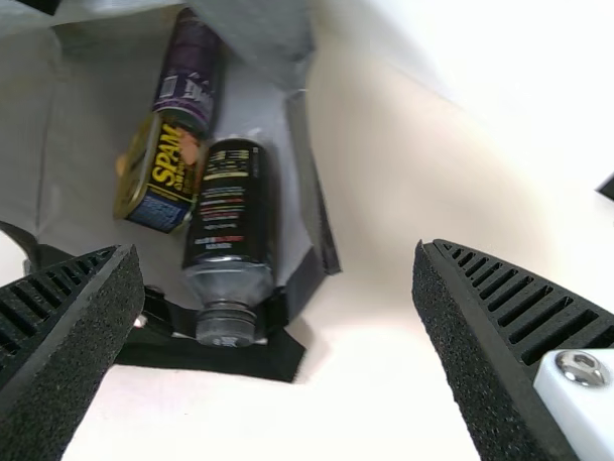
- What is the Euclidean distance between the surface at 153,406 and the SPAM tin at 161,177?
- Approximately 18.0 cm.
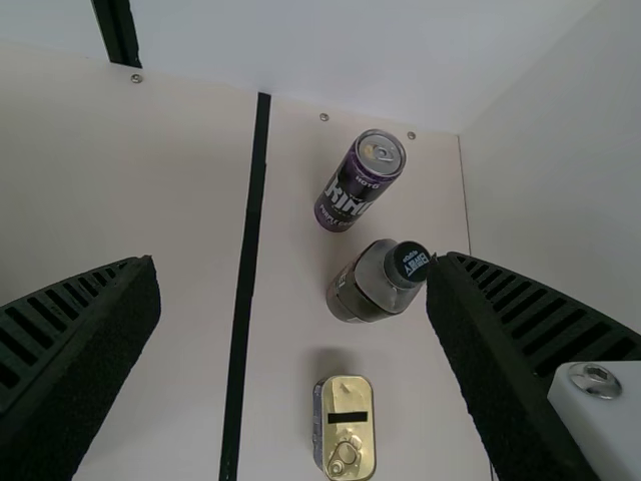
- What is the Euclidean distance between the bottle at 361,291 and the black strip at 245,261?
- Approximately 16.2 cm.
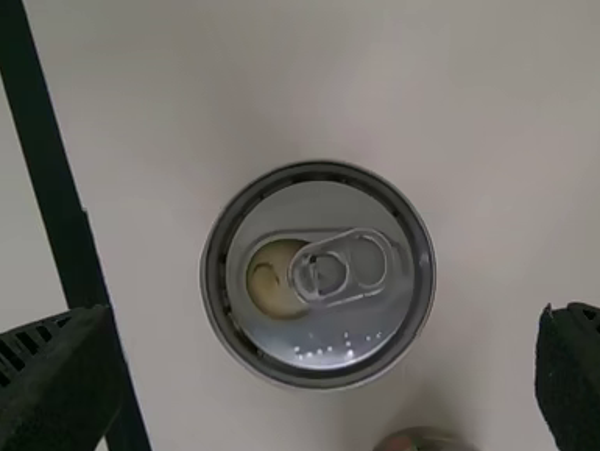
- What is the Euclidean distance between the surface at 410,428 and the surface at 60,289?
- Approximately 17.7 cm.
